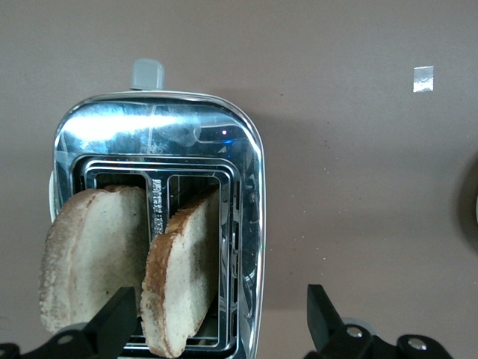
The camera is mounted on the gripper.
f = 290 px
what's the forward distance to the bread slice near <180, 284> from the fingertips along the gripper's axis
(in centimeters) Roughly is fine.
3cm
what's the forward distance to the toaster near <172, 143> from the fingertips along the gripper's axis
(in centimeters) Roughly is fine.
4cm
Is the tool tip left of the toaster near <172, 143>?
no
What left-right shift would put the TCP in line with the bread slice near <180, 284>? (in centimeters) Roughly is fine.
3cm left
